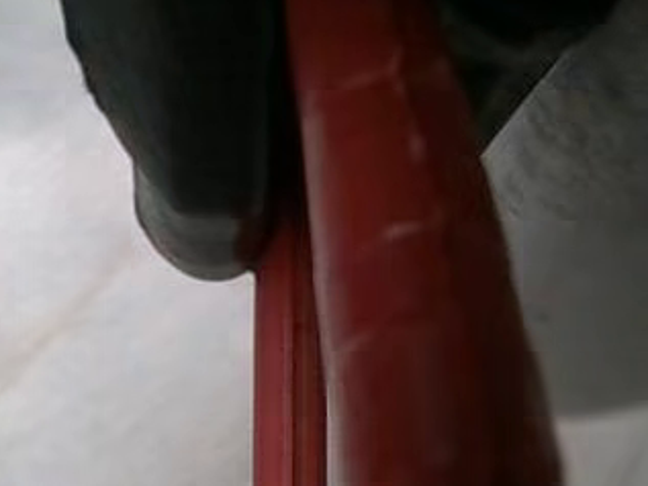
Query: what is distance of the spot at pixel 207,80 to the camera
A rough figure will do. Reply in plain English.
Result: The distance from the camera to the spot at pixel 207,80 is 64 mm.
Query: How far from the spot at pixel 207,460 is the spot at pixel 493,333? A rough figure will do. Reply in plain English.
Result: The straight-line distance between the spot at pixel 493,333 and the spot at pixel 207,460 is 511 mm.
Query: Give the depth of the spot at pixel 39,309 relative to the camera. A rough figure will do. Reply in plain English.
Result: The distance between the lens and the spot at pixel 39,309 is 567 mm.
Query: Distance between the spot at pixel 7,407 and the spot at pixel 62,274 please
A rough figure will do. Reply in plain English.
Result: The straight-line distance between the spot at pixel 7,407 and the spot at pixel 62,274 is 102 mm.
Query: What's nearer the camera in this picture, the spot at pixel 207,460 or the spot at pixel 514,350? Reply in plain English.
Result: Of the spot at pixel 207,460 and the spot at pixel 514,350, nearest the camera position is the spot at pixel 514,350.
